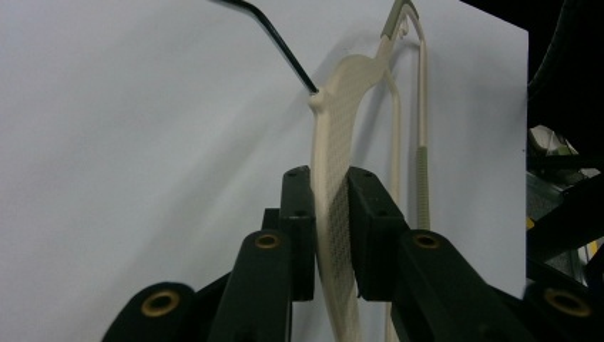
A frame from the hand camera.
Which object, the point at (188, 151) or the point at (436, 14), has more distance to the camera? the point at (436, 14)
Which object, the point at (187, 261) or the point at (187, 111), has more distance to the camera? the point at (187, 111)
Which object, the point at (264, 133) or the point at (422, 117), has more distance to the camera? the point at (422, 117)
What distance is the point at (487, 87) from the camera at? 11.3 in
